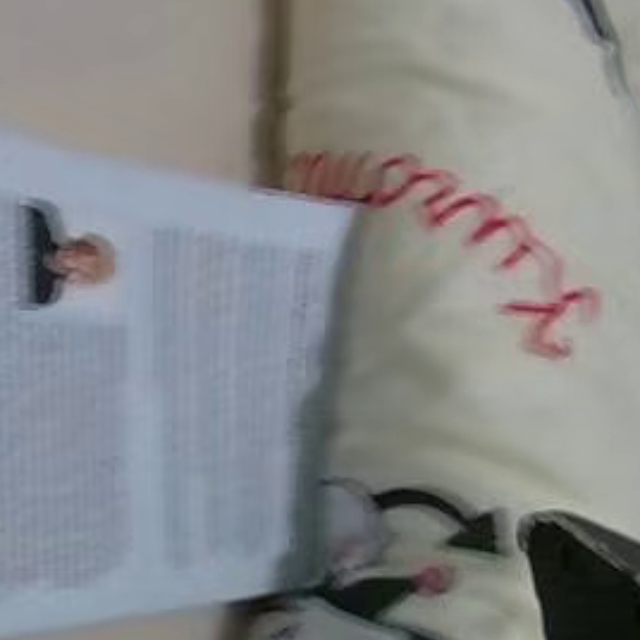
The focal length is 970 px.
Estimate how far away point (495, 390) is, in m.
0.32
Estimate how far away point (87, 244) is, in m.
0.28
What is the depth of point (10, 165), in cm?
27.2
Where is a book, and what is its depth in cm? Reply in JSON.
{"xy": [72, 345], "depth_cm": 27.7}
